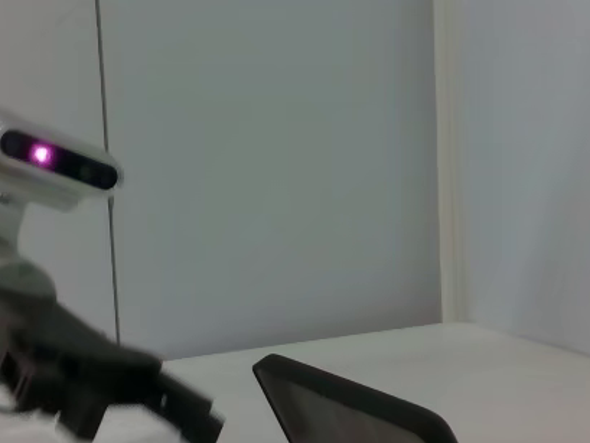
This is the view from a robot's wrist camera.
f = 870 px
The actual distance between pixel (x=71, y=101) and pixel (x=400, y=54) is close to 14.0 inches.
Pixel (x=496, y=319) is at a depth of 36.9 inches.
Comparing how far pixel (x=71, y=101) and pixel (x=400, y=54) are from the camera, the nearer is pixel (x=71, y=101).
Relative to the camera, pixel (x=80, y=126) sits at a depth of 31.4 inches.
